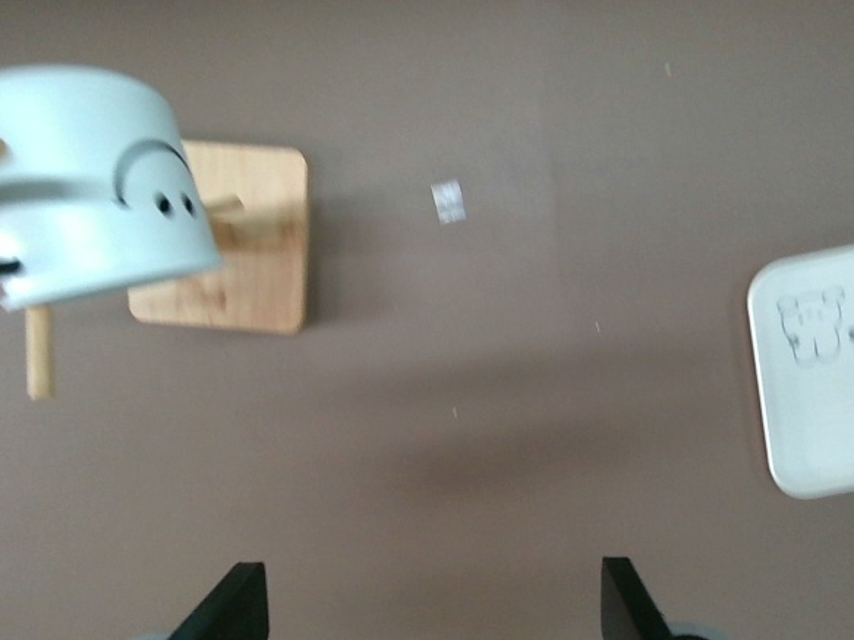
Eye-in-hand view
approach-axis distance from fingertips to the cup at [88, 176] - 7.7 cm
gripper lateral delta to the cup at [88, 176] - 14.7 cm to the left
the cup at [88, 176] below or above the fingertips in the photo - above
